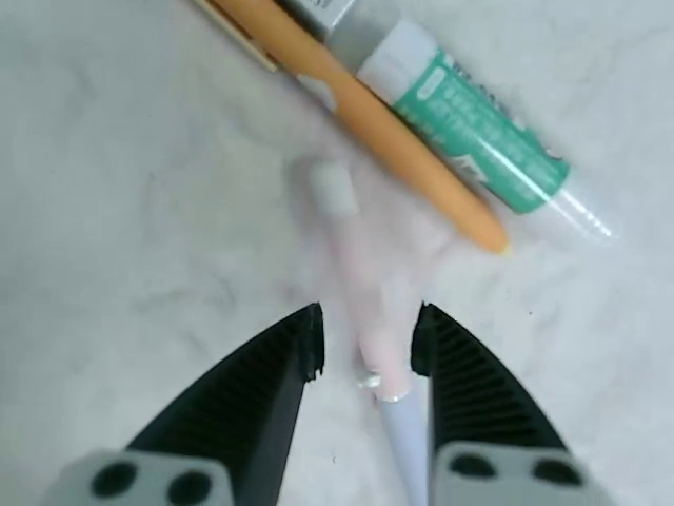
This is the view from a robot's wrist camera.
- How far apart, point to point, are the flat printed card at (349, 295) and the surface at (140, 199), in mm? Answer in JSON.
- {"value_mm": null}
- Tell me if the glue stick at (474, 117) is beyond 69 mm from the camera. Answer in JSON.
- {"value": true}
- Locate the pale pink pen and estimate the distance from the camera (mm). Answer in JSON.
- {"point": [358, 273], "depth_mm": 142}
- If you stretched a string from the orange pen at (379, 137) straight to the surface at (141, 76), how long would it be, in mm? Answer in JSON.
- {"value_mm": 65}
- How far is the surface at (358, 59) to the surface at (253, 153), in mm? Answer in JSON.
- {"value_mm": 39}
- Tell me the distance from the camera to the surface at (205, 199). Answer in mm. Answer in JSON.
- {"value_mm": 135}
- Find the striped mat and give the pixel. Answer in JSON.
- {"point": null}
